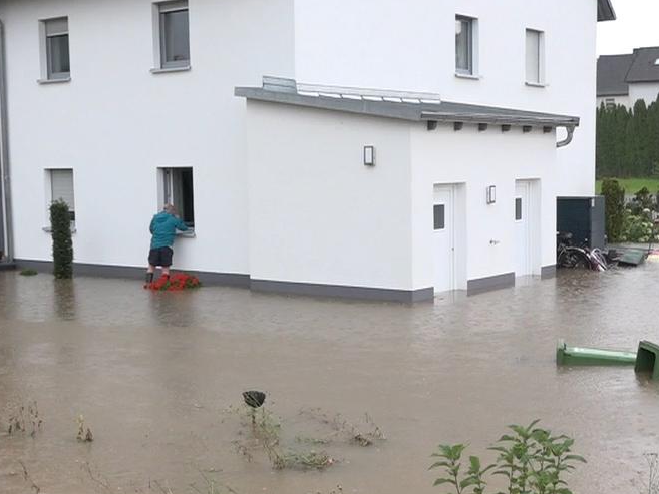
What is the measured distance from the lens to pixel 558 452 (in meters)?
5.73

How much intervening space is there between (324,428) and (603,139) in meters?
51.1

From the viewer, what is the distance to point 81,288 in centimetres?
2077

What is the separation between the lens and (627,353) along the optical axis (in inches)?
488

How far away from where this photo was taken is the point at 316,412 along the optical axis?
33.7 feet

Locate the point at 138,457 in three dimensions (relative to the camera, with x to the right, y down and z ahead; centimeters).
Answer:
(-149, 164, 887)

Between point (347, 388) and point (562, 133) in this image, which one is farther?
point (562, 133)

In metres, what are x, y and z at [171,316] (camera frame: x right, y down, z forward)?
(-2.34, 1.03, 16.85)

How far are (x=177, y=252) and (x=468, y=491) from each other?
47.3 feet

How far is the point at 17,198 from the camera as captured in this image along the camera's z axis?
24.3 m

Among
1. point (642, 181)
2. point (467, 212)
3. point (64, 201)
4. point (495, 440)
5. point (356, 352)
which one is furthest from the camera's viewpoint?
point (642, 181)

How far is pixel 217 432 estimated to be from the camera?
31.5ft

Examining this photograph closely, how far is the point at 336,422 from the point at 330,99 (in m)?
9.18

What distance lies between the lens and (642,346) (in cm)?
1165

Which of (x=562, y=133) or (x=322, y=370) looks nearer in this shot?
(x=322, y=370)

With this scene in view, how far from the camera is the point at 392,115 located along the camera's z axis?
57.4ft

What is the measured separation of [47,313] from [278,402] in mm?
7743

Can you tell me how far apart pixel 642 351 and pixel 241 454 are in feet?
16.2

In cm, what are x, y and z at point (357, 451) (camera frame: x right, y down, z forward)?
(22, 161, 887)

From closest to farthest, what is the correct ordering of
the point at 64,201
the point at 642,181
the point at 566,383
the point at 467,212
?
the point at 566,383, the point at 467,212, the point at 64,201, the point at 642,181

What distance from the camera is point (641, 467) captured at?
26.9 feet

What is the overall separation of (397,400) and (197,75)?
11.3m
